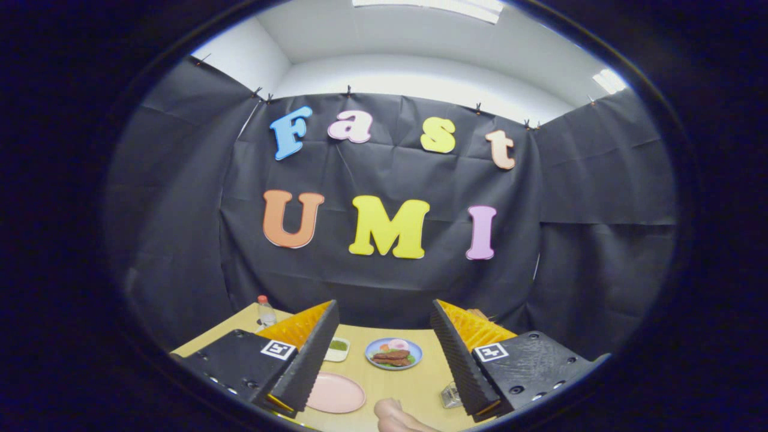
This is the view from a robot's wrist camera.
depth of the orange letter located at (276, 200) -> Roughly 872 mm.
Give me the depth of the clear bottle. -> Roughly 477 mm.
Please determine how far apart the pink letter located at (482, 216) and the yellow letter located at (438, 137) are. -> Roughly 538 mm.
